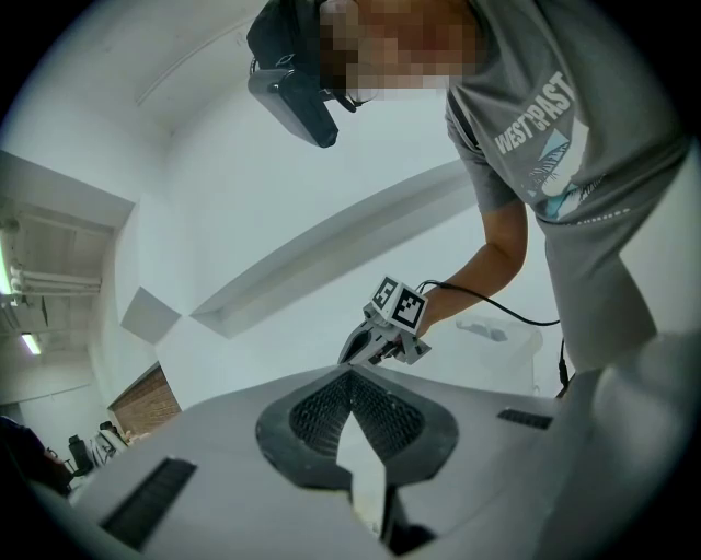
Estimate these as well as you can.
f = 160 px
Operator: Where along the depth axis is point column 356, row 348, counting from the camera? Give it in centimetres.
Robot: 31.9 cm
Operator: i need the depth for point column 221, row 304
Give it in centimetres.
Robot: 60.1 cm
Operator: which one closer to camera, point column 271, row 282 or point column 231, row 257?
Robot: point column 231, row 257
